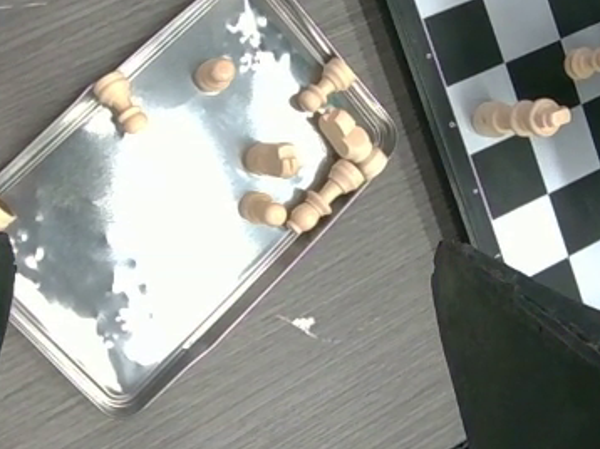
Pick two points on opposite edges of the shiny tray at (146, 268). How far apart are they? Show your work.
True size ≈ 19.6 cm
Edge pixels: (25, 336), (329, 44)
Size in pixels = √((329 − 25)² + (336 − 44)²) = 422 px
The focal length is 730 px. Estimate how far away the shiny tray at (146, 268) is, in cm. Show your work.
Distance from the camera = focal length × true size / size in pixels = 730 × 19.6 / 422 = 33.9 cm
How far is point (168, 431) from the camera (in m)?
0.343
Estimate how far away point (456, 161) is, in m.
0.357
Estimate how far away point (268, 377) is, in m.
0.356
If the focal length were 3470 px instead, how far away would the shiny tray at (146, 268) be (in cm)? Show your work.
Distance from the camera = focal length × true size / size in pixels = 3470 × 19.6 / 422 = 161.2 cm
